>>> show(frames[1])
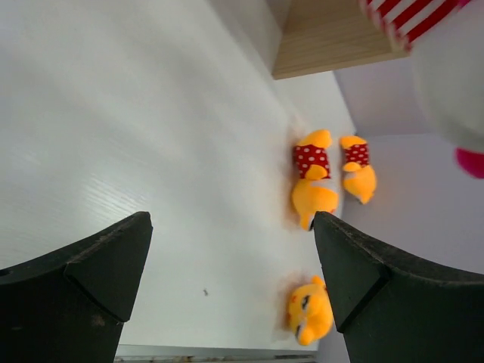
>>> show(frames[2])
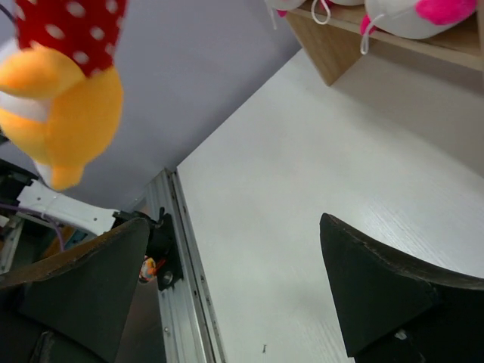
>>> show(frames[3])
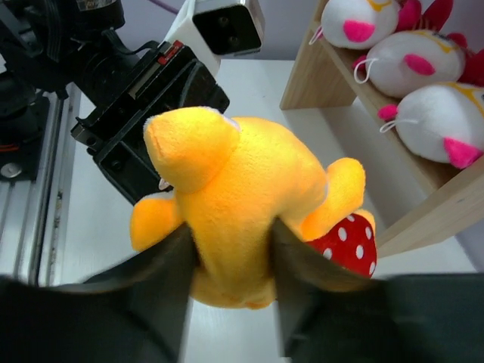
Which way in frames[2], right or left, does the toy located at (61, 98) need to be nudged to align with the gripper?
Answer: right
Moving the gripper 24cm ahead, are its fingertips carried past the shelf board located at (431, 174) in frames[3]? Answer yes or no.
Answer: yes
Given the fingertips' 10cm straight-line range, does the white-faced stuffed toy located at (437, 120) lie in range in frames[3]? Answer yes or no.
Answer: no
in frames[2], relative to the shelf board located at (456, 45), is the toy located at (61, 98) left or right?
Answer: left
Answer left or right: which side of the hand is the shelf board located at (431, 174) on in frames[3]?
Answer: right
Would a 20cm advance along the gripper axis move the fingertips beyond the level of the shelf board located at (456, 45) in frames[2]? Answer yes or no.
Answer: yes
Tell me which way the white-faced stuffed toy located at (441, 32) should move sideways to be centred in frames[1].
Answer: left
